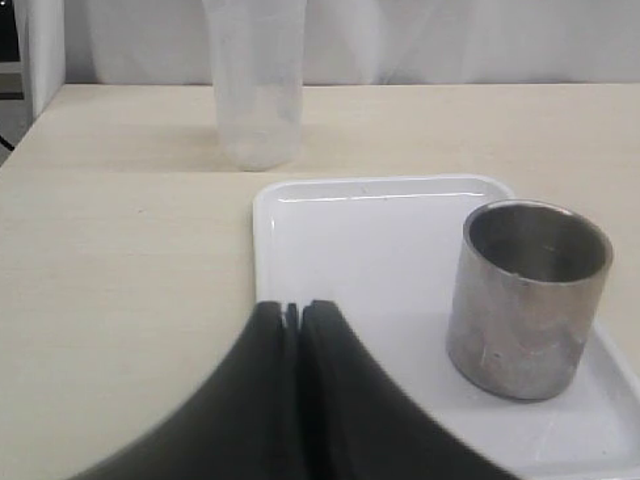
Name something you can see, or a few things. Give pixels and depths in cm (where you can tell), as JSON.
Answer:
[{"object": "beaker", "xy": [252, 51]}, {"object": "cup", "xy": [530, 298], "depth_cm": 31.7}, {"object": "tray", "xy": [360, 249], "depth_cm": 44.8}]

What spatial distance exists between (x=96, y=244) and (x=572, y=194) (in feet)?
1.182

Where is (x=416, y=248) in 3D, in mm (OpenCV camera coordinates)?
(67, 6, 450)

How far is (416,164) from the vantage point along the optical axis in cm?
54.3

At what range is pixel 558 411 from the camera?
345 mm

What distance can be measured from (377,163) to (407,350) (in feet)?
0.695

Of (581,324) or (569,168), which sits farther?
(569,168)

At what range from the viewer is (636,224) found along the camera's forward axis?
1.575 ft

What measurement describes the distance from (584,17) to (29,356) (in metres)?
0.584

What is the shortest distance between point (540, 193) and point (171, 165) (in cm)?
29.9

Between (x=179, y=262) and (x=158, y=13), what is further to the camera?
(x=158, y=13)

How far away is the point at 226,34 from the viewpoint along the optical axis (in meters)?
0.464

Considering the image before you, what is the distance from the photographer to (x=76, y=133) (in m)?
0.577

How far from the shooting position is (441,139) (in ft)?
1.900

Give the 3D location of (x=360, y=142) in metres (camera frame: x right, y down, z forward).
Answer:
(0.036, -0.087, 0.572)

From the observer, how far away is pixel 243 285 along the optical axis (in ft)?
1.371

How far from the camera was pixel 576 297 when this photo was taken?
317mm

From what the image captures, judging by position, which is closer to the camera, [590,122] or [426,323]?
[426,323]
